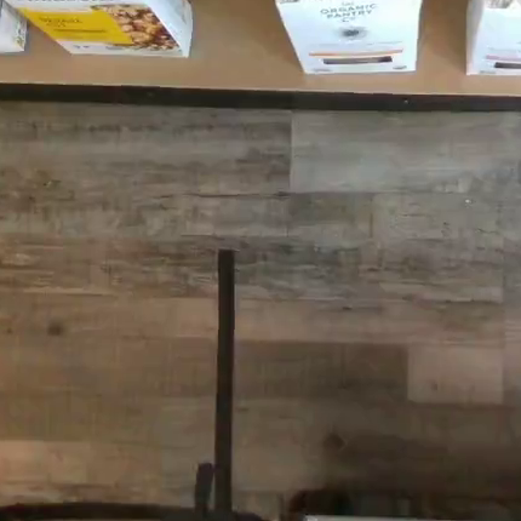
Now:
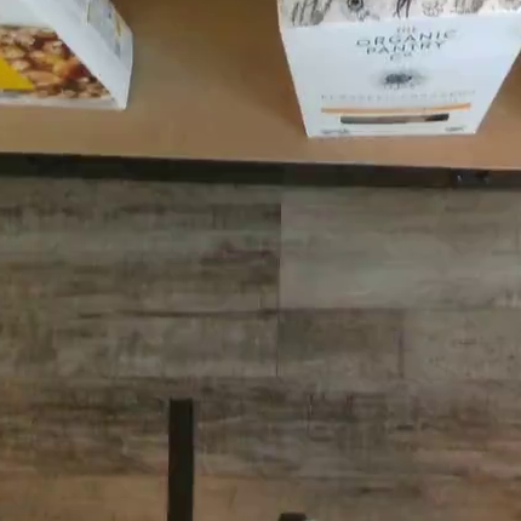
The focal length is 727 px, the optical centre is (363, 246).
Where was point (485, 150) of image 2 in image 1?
[420, 82]
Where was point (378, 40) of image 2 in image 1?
[333, 10]
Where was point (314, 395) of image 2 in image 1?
[313, 249]
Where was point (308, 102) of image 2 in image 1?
[300, 49]
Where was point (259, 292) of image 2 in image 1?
[276, 181]
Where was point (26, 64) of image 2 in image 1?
[130, 27]
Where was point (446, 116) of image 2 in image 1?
[390, 59]
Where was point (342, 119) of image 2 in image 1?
[323, 61]
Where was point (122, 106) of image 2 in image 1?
[186, 54]
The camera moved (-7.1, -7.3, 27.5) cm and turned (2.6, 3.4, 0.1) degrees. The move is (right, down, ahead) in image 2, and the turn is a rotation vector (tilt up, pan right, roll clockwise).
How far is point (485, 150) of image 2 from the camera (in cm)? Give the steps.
Match in image 1: (420, 82)
Lens distortion: small
With the camera's turn undone = (420, 82) rotated by (-2.6, -3.4, -0.1) degrees = (376, 117)
Shift in x = 376 − 485 = -109 px
Pixels from centre = 376 − 363 = 13 px
Depth = (focal length × move right − pixels from centre × move ahead) ÷ shift = (727 × (-7.1) − 13 × 27.5) ÷ (-109) = (-5161.7 − 357.5) ÷ (-109) = -5519.2 ÷ (-109) = 50.6 cm
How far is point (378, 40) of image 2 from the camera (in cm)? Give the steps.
Match in image 1: (333, 10)
Lens distortion: small
With the camera's turn undone = (333, 10) rotated by (-2.6, -3.4, -0.1) degrees = (290, 45)
Shift in x = 290 − 378 = -88 px
Pixels from centre = 290 − 363 = -73 px
Depth = (focal length × move right − pixels from centre × move ahead) ÷ shift = (727 × (-7.1) − (-73) × 27.5) ÷ (-88) = (-5161.7 − (-2007.5)) ÷ (-88) = -3154.2 ÷ (-88) = 35.8 cm
